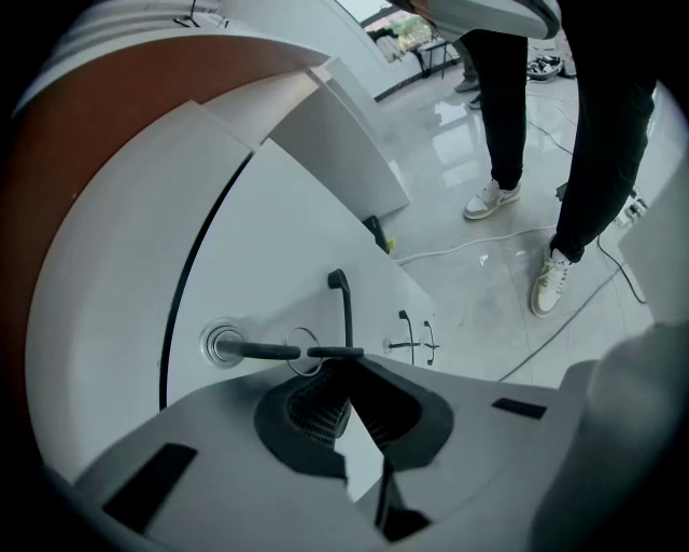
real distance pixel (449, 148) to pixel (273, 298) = 118.0cm
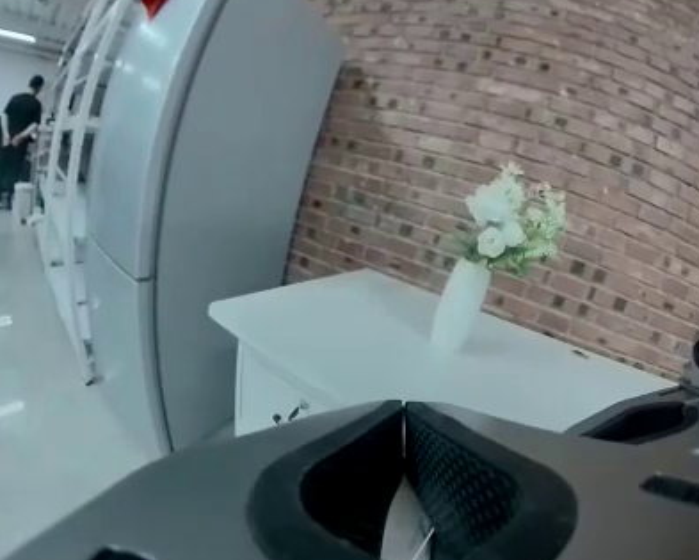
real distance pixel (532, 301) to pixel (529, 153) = 44.9cm
